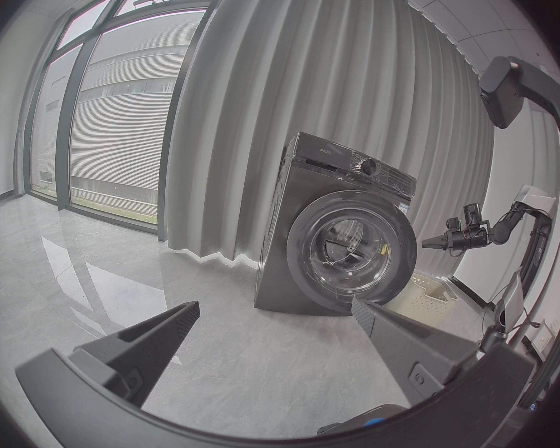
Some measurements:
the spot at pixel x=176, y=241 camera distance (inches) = 39.6
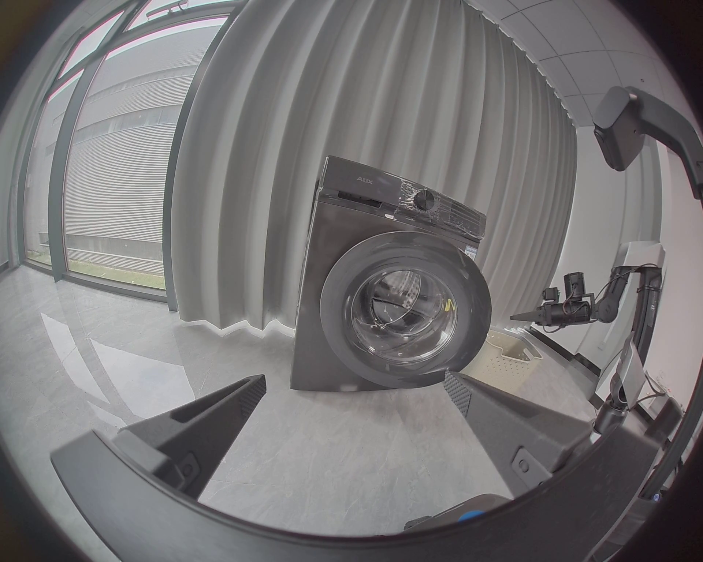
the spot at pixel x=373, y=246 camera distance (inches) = 19.6
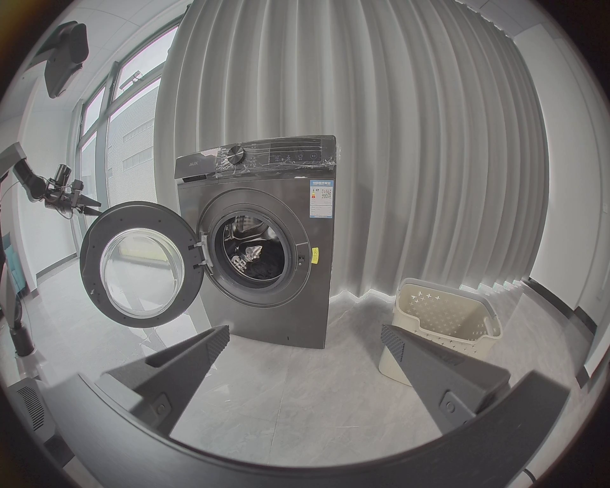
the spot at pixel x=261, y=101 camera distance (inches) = 28.7
